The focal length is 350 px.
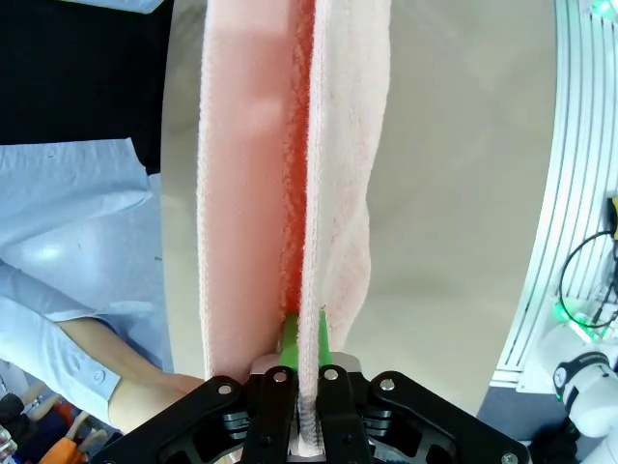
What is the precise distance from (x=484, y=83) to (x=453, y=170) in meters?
0.131

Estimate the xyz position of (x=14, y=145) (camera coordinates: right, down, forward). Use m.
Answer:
(-0.353, -0.111, 0.305)

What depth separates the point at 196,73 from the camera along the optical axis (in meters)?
0.486

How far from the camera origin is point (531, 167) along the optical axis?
0.413 m

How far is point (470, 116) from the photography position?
1.368 feet

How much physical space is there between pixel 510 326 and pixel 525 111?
1.060 ft

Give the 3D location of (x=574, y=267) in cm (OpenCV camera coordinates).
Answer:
(53.6, 6.0, 55.9)

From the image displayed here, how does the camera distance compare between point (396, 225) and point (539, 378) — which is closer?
point (396, 225)

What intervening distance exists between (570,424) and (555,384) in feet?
5.429

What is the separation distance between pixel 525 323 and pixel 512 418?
4.508 ft

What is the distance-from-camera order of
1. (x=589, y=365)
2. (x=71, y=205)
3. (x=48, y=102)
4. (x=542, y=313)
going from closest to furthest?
(x=48, y=102), (x=71, y=205), (x=589, y=365), (x=542, y=313)

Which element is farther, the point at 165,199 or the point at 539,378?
the point at 539,378

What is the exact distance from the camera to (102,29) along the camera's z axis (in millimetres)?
354

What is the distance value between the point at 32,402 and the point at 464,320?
308.8 centimetres

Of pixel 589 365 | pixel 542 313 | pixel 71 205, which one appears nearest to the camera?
pixel 71 205

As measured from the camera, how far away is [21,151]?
12.42 inches

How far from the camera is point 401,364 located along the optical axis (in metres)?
0.534

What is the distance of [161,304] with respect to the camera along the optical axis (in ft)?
2.067

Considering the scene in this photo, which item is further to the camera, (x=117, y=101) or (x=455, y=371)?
(x=455, y=371)

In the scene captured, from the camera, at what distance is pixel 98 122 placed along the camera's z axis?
1.351 ft

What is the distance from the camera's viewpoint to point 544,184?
41.3 cm

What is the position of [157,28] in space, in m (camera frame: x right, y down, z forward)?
(-0.231, -0.322, 0.439)

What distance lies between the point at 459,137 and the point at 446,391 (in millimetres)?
410
